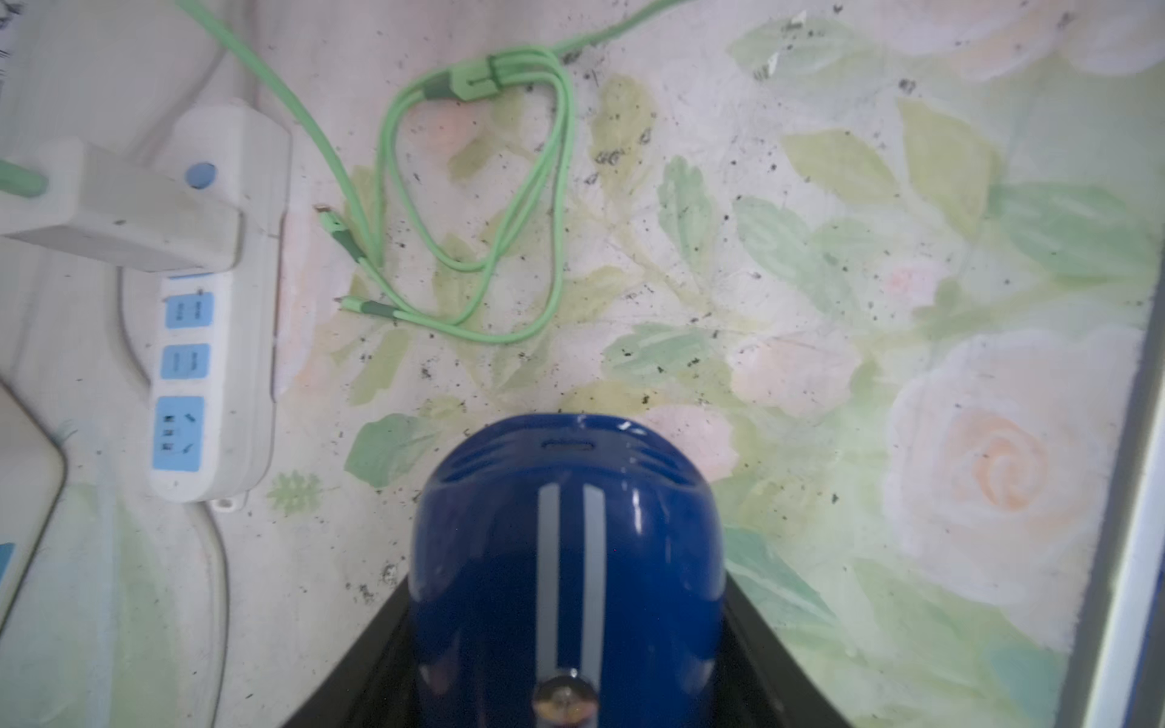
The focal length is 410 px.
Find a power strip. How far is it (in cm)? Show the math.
Location: (228, 150)
Endpoints: (202, 500), (225, 104)
Size in pixels = √((225 − 202)² + (500 − 104)²) = 397 px
True size ≈ 18.7 cm
Depth = focal length × true size / size in pixels = 410 × 18.7 / 397 = 19.3 cm
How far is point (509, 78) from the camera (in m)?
0.20
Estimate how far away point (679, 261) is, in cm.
17.0
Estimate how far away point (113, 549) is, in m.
0.25
